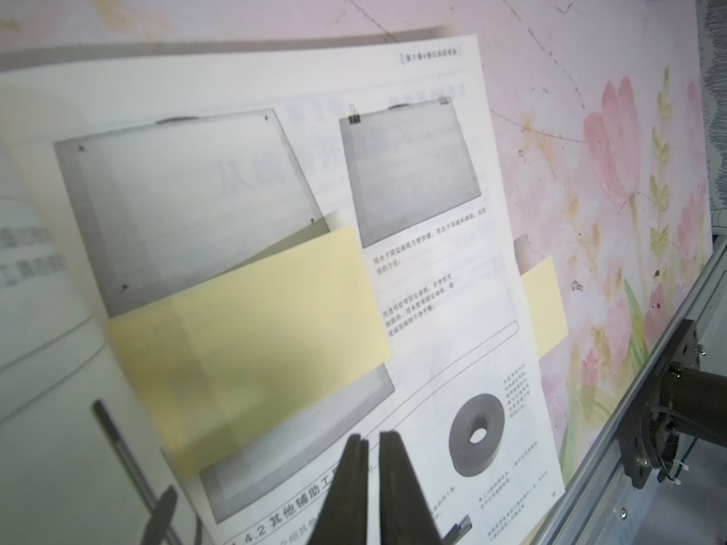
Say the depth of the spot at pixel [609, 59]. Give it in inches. 9.6
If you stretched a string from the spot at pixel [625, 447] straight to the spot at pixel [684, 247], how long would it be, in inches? 9.1
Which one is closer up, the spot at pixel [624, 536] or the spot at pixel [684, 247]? spot at pixel [624, 536]
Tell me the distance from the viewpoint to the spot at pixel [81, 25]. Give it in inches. 3.6
